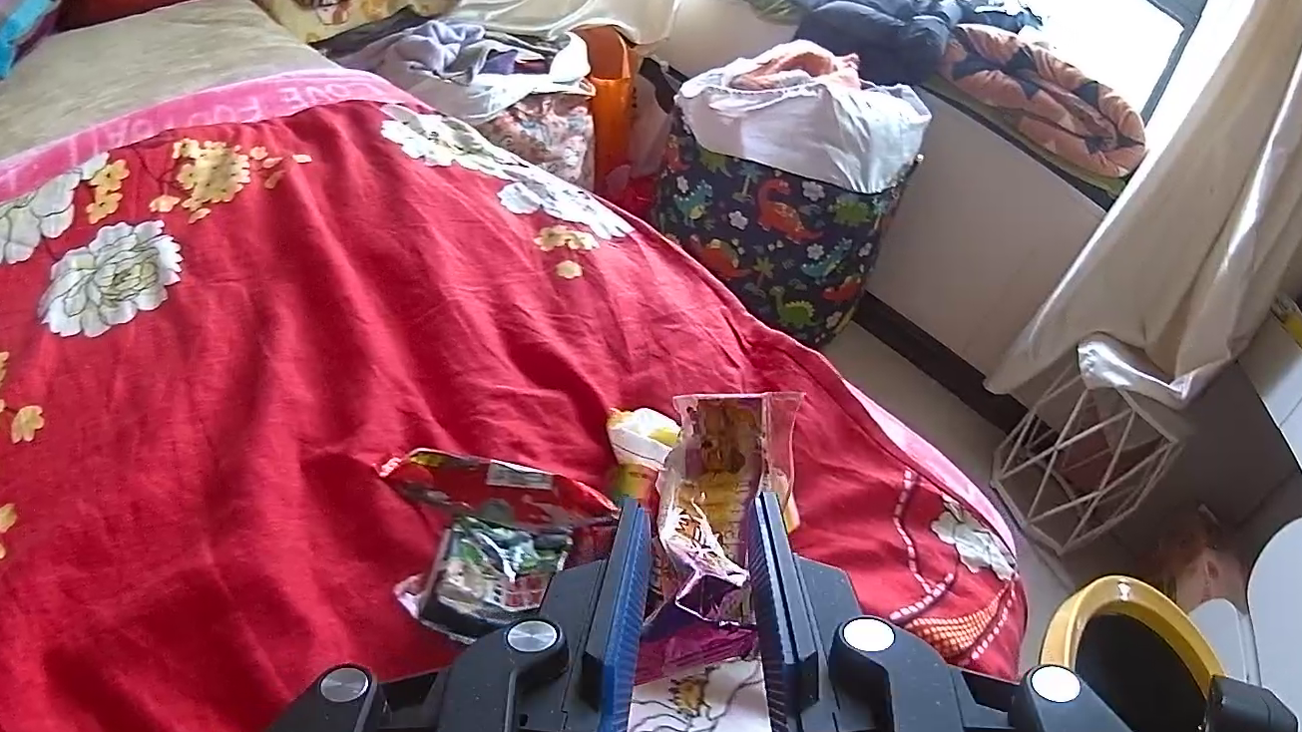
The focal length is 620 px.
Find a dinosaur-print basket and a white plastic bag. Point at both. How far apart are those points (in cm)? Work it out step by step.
Dinosaur-print basket: at (789, 242), depth ≈ 116.7 cm
White plastic bag: at (822, 130), depth ≈ 103.8 cm
Difference in the image plane ≈ 19.4 cm
Depth difference = 116.7 − 103.8 = 12.9 cm
Total distance = √(difference in the image plane² + depth difference²) = √(19.4² + 12.9²) = 23.3 cm
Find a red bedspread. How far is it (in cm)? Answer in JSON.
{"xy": [163, 368], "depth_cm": 22.0}
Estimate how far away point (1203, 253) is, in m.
0.934
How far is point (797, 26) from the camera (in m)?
1.386
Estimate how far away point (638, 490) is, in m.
0.249
